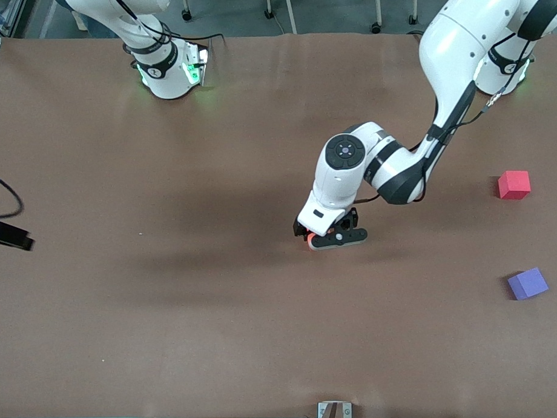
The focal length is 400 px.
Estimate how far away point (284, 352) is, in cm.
101.3
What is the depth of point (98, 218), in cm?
115.2
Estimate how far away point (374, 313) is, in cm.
104.3
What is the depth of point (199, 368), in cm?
100.5
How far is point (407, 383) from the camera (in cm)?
98.5
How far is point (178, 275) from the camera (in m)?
1.090
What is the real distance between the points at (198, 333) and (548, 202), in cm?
103.4
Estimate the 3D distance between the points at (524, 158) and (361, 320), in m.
0.690
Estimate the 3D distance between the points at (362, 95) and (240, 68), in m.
0.420
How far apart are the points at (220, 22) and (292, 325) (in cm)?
213.2
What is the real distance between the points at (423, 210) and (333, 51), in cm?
62.3
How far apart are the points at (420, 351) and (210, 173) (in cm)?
77.6
